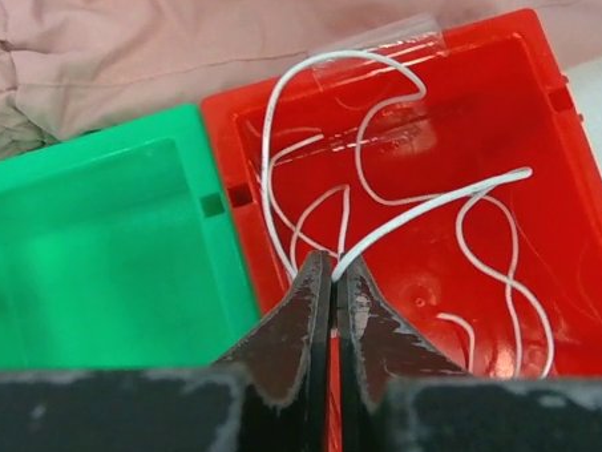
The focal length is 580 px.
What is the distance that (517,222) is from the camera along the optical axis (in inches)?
9.15

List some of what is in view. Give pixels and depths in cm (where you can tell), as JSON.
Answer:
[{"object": "white cable", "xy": [429, 206]}, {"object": "red bin", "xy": [580, 146], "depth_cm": 18.2}, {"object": "green bin", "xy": [25, 161], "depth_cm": 18.9}]

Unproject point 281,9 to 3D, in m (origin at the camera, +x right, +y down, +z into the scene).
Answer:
(-0.008, -0.087, 0.227)

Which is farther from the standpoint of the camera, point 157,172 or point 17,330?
point 17,330

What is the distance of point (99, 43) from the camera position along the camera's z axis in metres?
0.22

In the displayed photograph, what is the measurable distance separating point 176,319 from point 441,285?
11.7 cm

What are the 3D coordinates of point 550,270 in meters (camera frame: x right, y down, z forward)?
(0.097, 0.017, 0.217)

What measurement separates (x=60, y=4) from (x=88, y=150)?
7.5 centimetres

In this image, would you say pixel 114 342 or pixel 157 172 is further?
pixel 114 342

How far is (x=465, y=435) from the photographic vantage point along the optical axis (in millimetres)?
31

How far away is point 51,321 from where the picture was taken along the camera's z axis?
258mm

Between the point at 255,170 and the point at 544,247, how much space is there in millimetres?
115

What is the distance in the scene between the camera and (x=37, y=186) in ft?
0.64

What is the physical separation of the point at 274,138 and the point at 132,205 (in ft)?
0.24

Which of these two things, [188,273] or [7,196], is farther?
[188,273]

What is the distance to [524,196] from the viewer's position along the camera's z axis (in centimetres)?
22.0

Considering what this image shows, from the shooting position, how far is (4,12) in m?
0.22

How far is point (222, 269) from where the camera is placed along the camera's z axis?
18.3 centimetres
